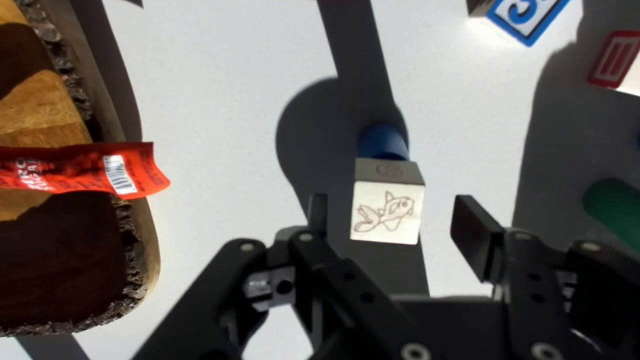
<question>If you scanned the image starting at its left edge, which would you reach last, the green cylinder at (612,198) or the blue cylinder at (381,143)?</question>
<answer>the green cylinder</answer>
<question>Would the left-right distance between the green cylinder at (612,198) and the fish-marked square block at (390,183) start shrinking if the green cylinder at (612,198) rolled toward the left of the picture?</question>
<answer>yes</answer>
